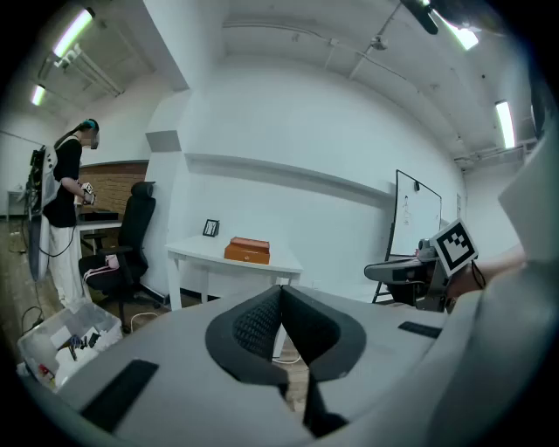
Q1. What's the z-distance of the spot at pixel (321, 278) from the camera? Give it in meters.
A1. roughly 1.583 m

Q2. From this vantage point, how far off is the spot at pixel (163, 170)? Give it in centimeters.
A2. roughly 109.5 cm

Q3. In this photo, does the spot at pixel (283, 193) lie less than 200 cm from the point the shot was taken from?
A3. yes

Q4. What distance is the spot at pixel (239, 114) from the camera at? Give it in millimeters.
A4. roughly 1216 mm

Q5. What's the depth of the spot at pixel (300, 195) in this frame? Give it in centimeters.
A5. roughly 151.5 cm

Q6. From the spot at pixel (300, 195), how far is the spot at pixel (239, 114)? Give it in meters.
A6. roughly 1.187 m

